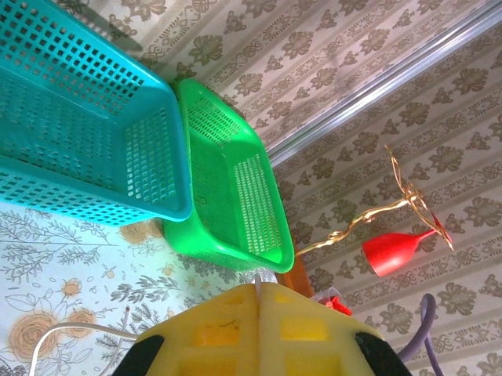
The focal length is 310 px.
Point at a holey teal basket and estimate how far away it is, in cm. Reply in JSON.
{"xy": [92, 146], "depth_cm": 44.1}
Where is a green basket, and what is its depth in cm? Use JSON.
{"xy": [236, 230], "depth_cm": 63.7}
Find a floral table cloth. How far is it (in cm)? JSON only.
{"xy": [70, 270], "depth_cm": 33.4}
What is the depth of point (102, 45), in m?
0.415
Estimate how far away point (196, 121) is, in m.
0.669
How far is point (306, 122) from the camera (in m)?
0.893
